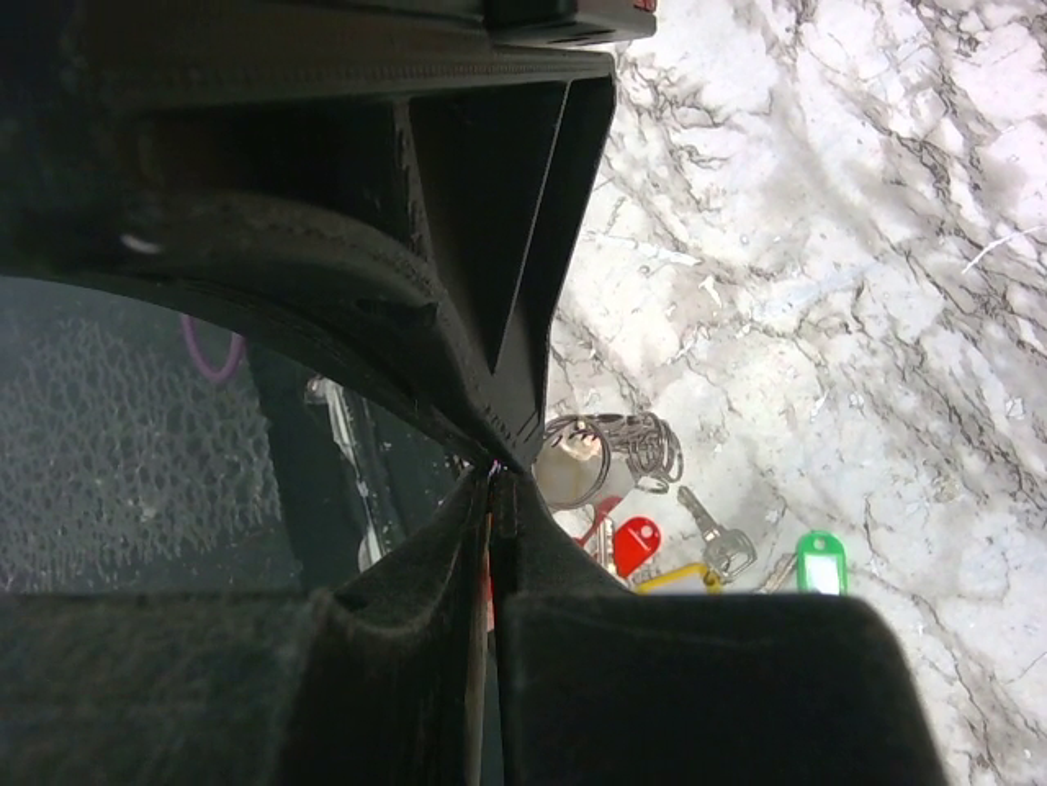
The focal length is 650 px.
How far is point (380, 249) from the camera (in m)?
0.06
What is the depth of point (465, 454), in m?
0.13
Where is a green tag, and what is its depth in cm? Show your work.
Pixel: (820, 549)
Opposite edges: (797, 562), (844, 562)
Apparent size = 844 − 797 = 47 px
Physical size ≈ 2.2 cm
Distance from the camera = focal length × physical size ÷ apparent size = 650 × 2.2 ÷ 47 = 30.4 cm
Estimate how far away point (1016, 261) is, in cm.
31.5
